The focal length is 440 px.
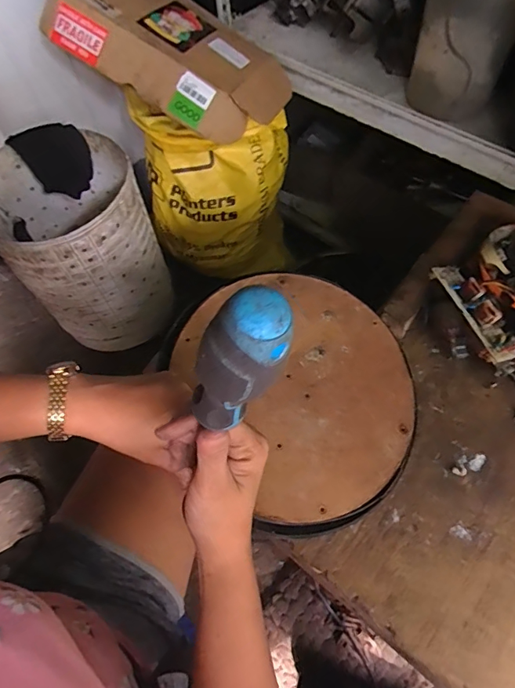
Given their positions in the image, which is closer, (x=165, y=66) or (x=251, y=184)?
(x=165, y=66)

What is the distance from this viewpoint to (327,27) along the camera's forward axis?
818 mm

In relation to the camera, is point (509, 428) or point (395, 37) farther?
point (395, 37)

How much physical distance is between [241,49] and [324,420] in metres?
0.636

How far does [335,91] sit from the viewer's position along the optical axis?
76.3 centimetres

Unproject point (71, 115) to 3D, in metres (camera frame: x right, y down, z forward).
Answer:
(-0.354, -0.437, 0.859)

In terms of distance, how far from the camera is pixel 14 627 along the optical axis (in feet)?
0.802

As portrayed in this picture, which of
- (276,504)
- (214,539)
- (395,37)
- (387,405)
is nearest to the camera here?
(214,539)

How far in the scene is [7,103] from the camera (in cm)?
80.5

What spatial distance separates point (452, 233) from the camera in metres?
0.633

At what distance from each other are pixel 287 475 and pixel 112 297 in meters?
0.511

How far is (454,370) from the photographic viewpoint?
0.572 m

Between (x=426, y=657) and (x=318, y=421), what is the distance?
0.248 meters

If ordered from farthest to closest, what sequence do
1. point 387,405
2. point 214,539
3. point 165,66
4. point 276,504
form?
1. point 165,66
2. point 387,405
3. point 276,504
4. point 214,539

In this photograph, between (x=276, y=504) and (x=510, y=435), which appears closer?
(x=276, y=504)

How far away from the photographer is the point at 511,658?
0.421 meters

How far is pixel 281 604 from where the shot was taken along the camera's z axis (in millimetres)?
722

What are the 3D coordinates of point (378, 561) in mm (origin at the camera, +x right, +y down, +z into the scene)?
(131, 234, 471)

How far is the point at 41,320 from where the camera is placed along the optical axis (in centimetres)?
103.3

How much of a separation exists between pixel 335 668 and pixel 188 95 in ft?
2.915

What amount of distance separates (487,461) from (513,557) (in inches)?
4.03

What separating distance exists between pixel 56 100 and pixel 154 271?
0.354 meters

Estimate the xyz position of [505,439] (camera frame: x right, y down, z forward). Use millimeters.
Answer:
(300, 116, 524)
